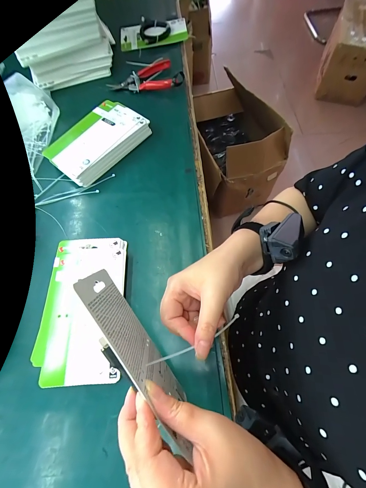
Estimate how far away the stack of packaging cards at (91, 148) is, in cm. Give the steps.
Edges: (61, 172), (134, 111)
Actual size ≈ 18.5 cm
Size in the image = √((134 - 61)² + (172 - 111)²) = 95 px
Focal length ≈ 230 px
Distance = focal length · actual size / size in the image = 230 · 18.5 / 95 = 44.8 cm
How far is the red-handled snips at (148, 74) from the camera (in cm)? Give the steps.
Edges: (113, 90), (181, 71)
Actual size ≈ 16.2 cm
Size in the image = √((181 - 113)² + (90 - 71)²) = 71 px
Distance = focal length · actual size / size in the image = 230 · 16.2 / 71 = 52.5 cm
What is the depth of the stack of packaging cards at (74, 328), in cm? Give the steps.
Edges: (84, 238), (76, 385)
Actual size ≈ 21.2 cm
Size in the image = √((84 - 76)² + (385 - 238)²) = 147 px
Distance = focal length · actual size / size in the image = 230 · 21.2 / 147 = 33.2 cm
